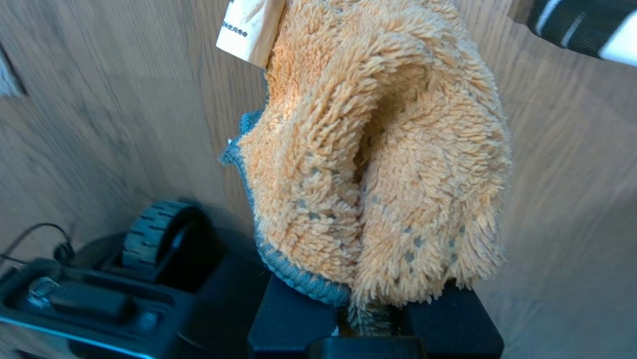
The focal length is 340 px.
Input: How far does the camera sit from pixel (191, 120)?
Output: The range from the camera to pixel (191, 120) is 0.456m.
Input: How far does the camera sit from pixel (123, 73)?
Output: The range from the camera to pixel (123, 73) is 0.437m.
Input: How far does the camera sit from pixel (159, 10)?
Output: The range from the camera to pixel (159, 10) is 0.377m.
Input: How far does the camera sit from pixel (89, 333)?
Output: The range from the camera to pixel (89, 333) is 0.366m.
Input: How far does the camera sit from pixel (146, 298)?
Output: The range from the camera to pixel (146, 298) is 0.406m.
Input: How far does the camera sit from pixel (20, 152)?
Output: The range from the camera to pixel (20, 152) is 0.584m.
